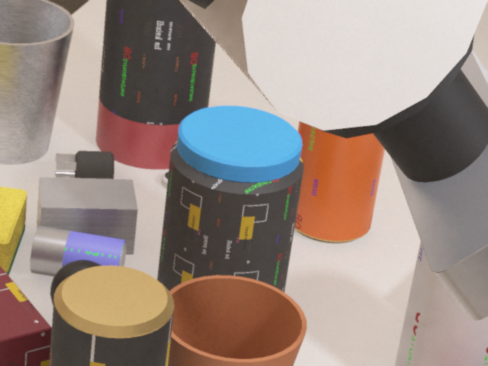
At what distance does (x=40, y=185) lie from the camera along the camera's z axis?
1.09 m

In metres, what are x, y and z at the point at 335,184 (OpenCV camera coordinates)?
(0.067, 0.001, 1.110)

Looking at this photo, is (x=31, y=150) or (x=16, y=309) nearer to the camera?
(x=16, y=309)

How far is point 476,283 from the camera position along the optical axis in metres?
0.64

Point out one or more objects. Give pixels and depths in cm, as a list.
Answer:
- jar (231, 197): 97.2 cm
- battery (72, 248): 104.0 cm

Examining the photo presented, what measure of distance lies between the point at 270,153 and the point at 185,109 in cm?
22.0

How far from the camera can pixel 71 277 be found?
84.4cm

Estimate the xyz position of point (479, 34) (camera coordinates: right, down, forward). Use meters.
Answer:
(0.234, -0.147, 1.513)

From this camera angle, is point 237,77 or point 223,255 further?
point 237,77

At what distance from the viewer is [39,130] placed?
1.18 m

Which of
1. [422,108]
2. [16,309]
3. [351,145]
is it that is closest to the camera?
[422,108]

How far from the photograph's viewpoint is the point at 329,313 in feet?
3.48

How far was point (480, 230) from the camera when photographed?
0.64 m

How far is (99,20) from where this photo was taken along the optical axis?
143.7 cm

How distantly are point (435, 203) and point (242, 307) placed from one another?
0.30 m

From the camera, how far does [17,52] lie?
1.12 m

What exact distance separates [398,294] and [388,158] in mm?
203

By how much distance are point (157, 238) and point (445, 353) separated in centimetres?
26.7
